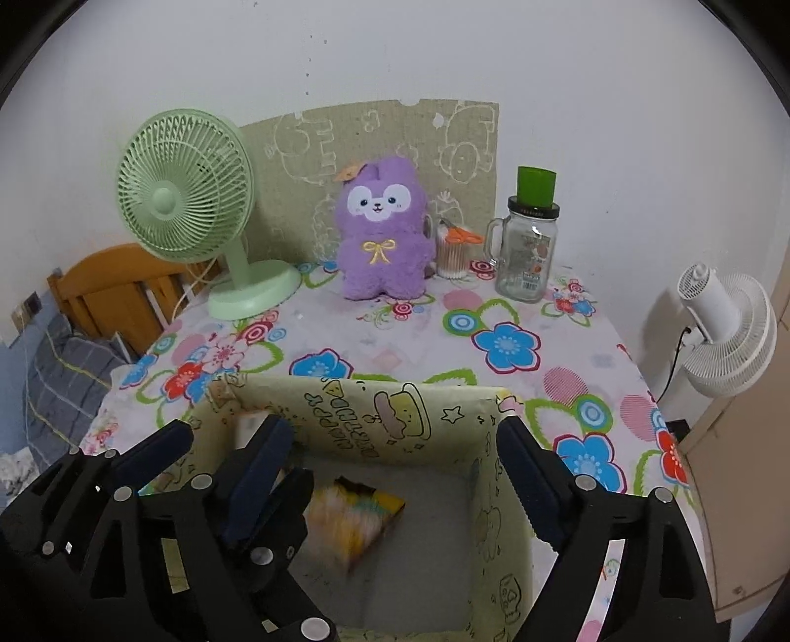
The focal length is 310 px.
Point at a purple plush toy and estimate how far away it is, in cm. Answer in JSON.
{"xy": [385, 253], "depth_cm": 39.5}
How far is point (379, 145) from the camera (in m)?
0.416
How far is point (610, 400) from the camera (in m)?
0.260
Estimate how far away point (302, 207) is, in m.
0.491
